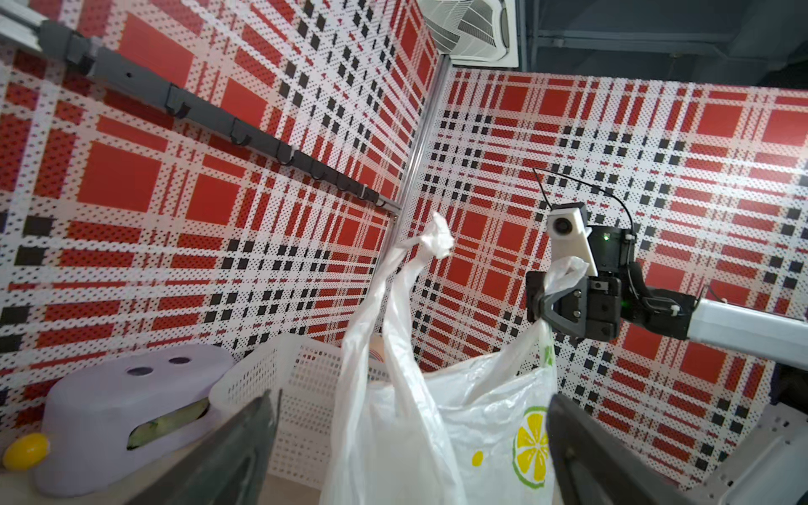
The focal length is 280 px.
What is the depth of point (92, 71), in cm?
28.3
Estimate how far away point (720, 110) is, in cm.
66.0
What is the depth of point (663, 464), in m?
0.653
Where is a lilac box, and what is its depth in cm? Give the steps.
Pixel: (122, 406)
Opposite edges: (103, 362), (154, 461)
Apparent size = √((154 − 103)² + (461 − 362)²) = 111 px
Real size ≈ 13.9 cm
Depth = focal length × real size ÷ apparent size = 280 × 13.9 ÷ 111 = 35.1 cm
